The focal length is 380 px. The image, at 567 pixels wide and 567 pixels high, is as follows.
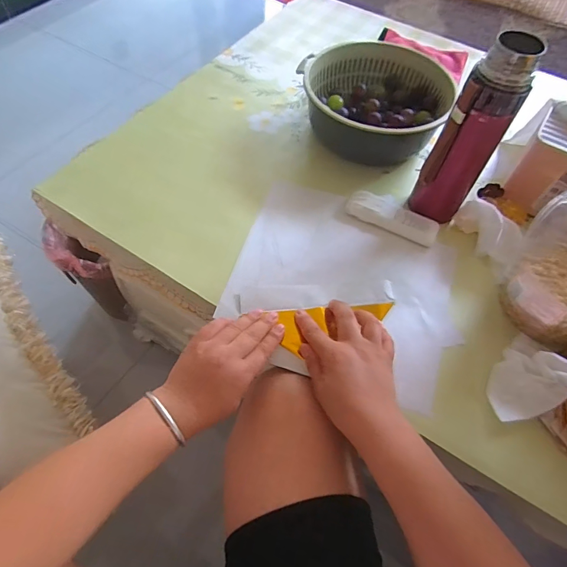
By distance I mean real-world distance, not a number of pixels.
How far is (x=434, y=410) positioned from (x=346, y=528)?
0.564 ft

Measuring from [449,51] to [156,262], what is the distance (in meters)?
0.717

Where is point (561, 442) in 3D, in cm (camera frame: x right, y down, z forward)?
(28.5, 16.4, 38.9)

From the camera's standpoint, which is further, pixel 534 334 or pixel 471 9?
pixel 471 9

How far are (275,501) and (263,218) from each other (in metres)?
0.349

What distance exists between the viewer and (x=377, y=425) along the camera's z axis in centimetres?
34.0

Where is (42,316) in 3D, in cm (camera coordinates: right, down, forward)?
(-77.7, 10.9, 120.6)

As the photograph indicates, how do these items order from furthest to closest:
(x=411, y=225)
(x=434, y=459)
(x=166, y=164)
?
(x=166, y=164) > (x=411, y=225) > (x=434, y=459)

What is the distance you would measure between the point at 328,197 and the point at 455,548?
17.17 inches

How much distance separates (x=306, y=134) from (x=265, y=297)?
32.4 centimetres

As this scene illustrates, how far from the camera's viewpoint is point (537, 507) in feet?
1.215

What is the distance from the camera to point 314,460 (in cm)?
37.7

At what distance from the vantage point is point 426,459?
1.072 ft

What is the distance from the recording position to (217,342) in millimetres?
389

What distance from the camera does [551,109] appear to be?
549 mm

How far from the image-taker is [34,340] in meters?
0.575

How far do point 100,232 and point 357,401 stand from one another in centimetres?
41.5

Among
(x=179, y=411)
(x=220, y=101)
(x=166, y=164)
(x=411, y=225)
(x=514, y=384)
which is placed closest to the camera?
(x=179, y=411)

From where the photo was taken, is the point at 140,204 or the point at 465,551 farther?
the point at 140,204

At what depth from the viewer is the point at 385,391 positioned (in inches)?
14.78

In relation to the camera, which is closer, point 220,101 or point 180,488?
point 220,101

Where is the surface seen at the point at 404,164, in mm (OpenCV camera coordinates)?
(190, -184, 623)

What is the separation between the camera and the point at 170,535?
0.913m
